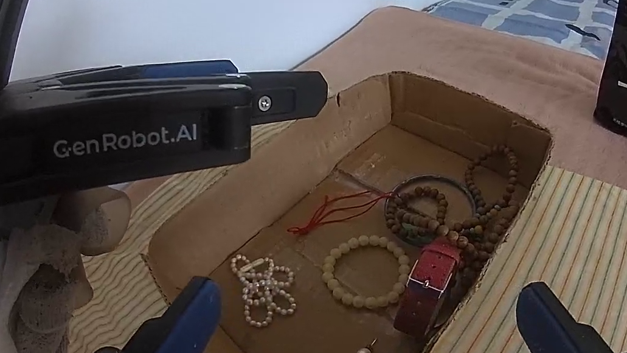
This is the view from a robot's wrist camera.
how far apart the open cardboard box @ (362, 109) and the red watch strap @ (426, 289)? 7.7 inches.
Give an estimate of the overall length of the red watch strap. 2.3 inches.
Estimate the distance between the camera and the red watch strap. 7.3 inches.
